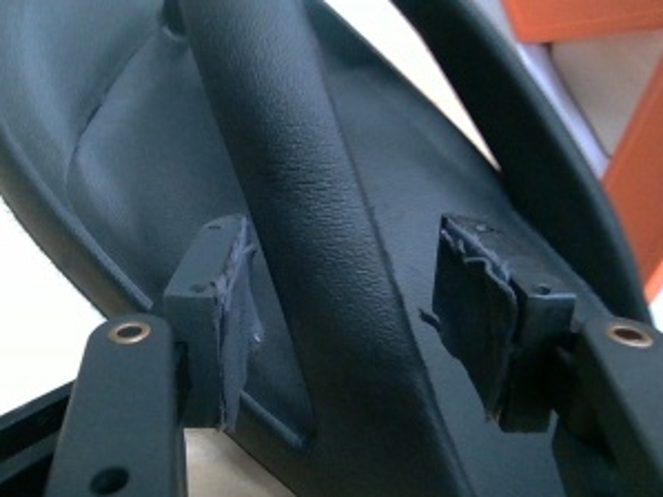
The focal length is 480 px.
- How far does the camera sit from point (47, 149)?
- Approximately 115 millimeters.
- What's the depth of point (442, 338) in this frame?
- Approximately 103 millimeters.
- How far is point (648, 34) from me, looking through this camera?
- Approximately 156 millimeters.
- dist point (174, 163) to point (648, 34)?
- Approximately 151 millimeters.
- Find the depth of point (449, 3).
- Approximately 152 millimeters.
